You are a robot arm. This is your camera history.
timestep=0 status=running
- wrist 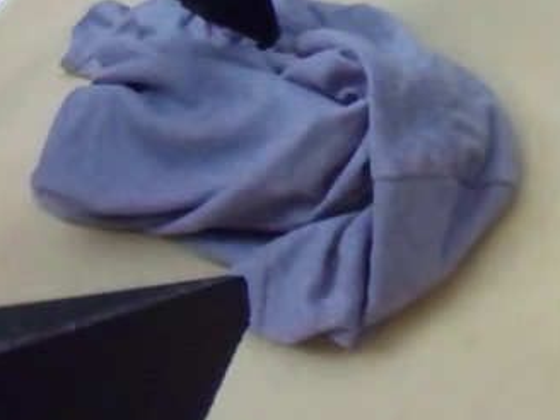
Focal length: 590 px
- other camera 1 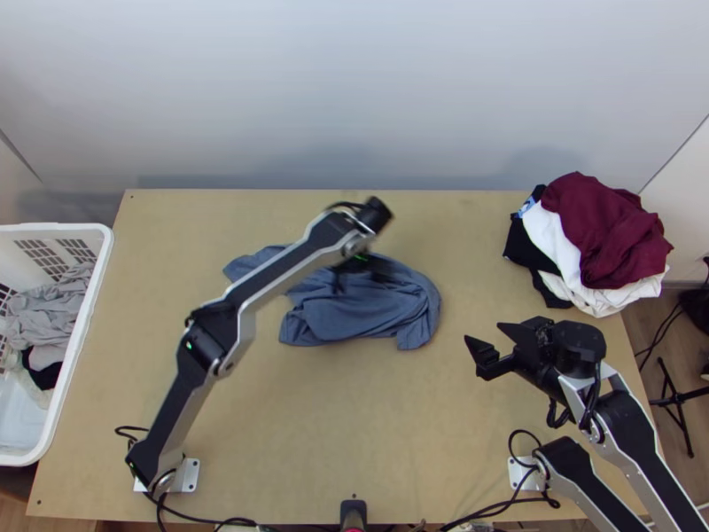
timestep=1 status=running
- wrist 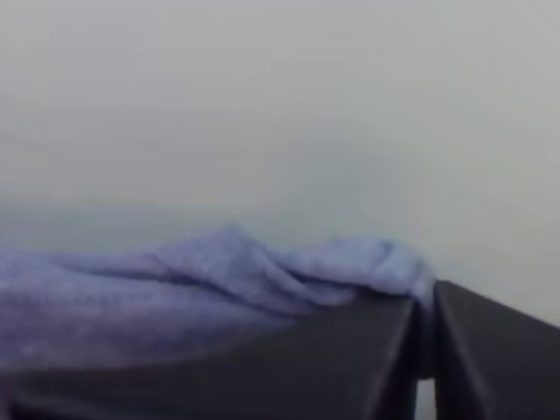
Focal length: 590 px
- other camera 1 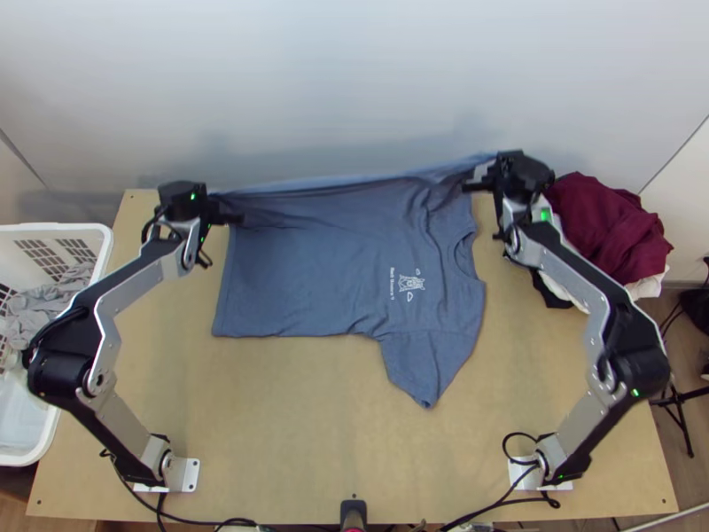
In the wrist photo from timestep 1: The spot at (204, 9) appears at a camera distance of 31.9 centimeters.
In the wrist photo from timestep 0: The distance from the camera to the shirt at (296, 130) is 26.4 centimeters.
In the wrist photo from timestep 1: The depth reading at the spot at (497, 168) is 33.9 centimeters.
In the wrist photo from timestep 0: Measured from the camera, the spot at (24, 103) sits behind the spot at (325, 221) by 28.6 centimeters.
